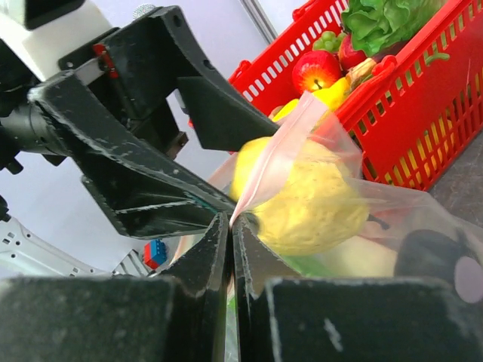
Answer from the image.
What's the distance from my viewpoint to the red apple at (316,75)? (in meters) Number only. 0.516
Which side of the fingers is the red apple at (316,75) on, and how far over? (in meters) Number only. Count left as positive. -0.133
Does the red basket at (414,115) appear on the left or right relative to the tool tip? right
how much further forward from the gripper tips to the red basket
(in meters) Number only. 0.223
